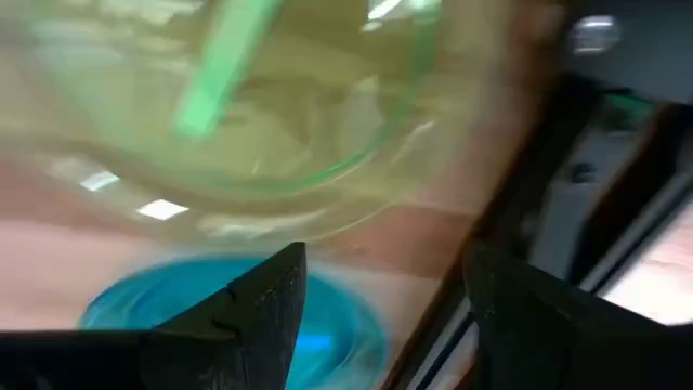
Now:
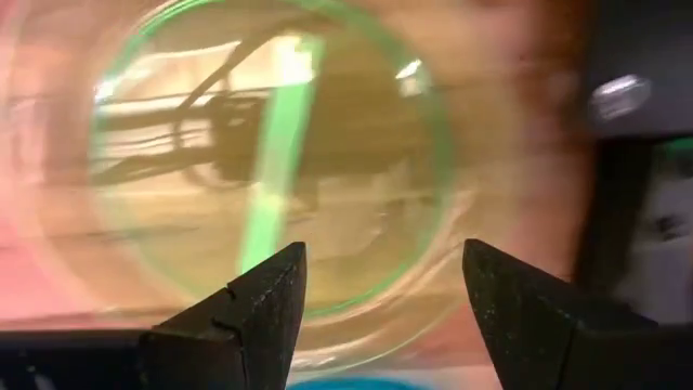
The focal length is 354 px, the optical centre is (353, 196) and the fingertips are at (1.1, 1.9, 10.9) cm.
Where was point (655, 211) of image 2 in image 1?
[578, 156]
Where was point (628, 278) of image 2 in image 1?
[537, 213]
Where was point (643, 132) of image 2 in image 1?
[600, 78]
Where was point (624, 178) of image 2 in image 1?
[565, 120]
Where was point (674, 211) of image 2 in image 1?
[590, 159]
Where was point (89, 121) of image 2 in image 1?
out of view
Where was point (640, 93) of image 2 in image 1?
[612, 36]
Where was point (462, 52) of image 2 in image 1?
out of view
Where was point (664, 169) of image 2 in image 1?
[597, 119]
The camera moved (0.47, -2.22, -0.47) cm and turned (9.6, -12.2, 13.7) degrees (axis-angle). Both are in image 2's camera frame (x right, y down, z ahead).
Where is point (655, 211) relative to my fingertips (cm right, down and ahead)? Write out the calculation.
In image 1: (578, 156)
Lens distortion: small
Corrected for the turn = (578, 156) rotated by (-9.6, 12.2, -13.7) degrees = (683, 143)
Shift in y = 143 − 211 = -68 px
Pixels from centre = 143 − 196 = -53 px
Depth = (focal length × move down − pixels from centre × move ahead) / shift = (354 × (-2.22) − (-53) × (-0.47)) / (-68) = (-785.88 − 24.91) / (-68) = -810.79 / (-68) = 11.9 cm
Right of the camera = (x − centre x) × depth / focal length = (655 − 353) × 11.9 / 354 = 10.2 cm
Down from the camera = (y − centre y) × depth / focal length = (211 − 196) × 11.9 / 354 = 0.5 cm
Offset = (right, down, depth) − fingertips = (10.2, 0.5, 11.9) − (1.1, 1.9, 10.9) = (9.1, -1.4, 1.0) cm
If I closed now, would that point be between the fingertips? no
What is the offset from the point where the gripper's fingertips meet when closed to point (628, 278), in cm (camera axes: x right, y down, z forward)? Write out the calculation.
In image 1: (537, 213)
Lens distortion: small
Corrected for the turn = (537, 213) rotated by (-9.6, 12.2, -13.7) degrees = (655, 218)
Shift in y = 218 − 278 = -60 px
Pixels from centre = 218 − 196 = 22 px
Depth = (focal length × move down − pixels from centre × move ahead) / shift = (354 × (-2.22) − 22 × (-0.47)) / (-60) = (-785.88 − (-10.34)) / (-60) = -775.54 / (-60) = 12.9 cm
Right of the camera ≈ 10.2 cm
Down from the camera ≈ 3.0 cm
Offset = (right, down, depth) − fingertips = (10.2, 3.0, 12.9) − (1.1, 1.9, 10.9) = (9.1, 1.1, 2.0) cm
If I closed now, would that point be between the fingertips? no
